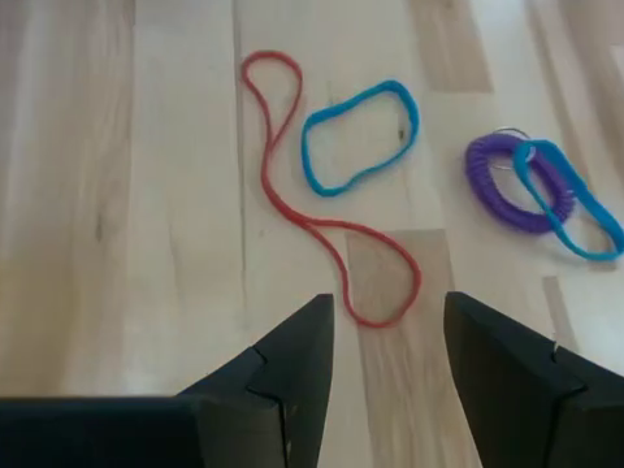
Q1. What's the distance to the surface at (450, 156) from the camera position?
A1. 20.0 cm

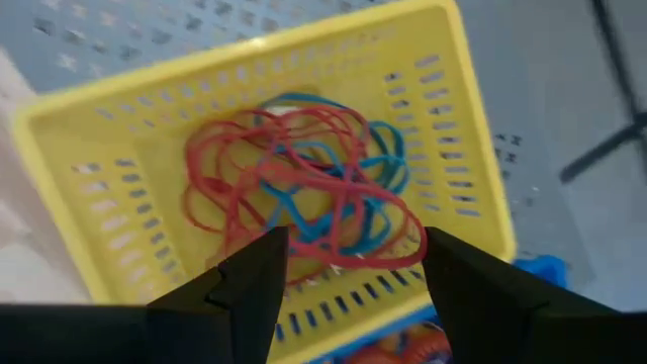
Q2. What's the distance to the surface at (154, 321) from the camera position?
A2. 3.7 cm

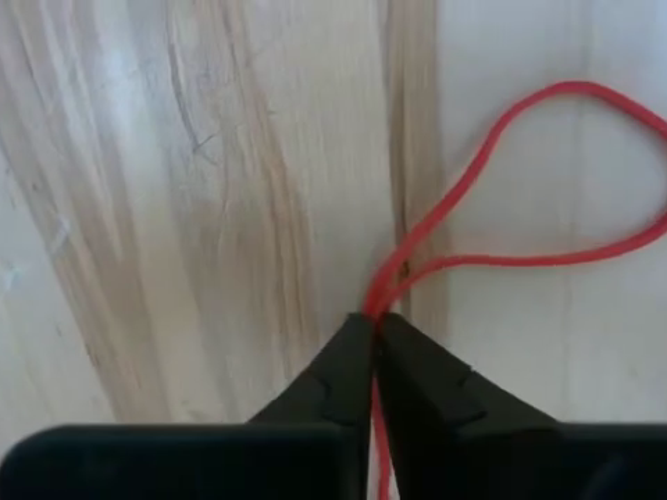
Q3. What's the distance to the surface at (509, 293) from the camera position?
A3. 9.1 cm

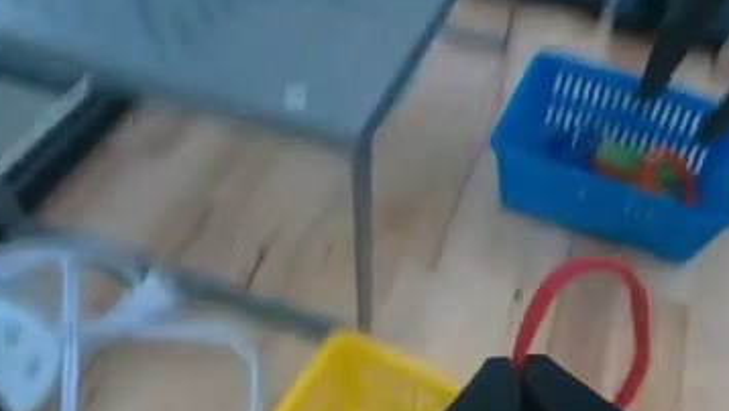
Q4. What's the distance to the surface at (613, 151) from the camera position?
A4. 41.8 cm

